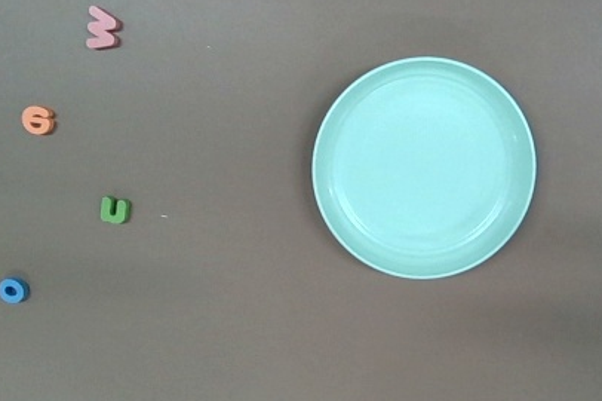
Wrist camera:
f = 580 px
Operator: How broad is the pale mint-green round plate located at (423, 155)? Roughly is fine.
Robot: It's about 20 cm across.
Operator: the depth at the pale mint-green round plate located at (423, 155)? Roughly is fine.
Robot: It's 53 cm away.
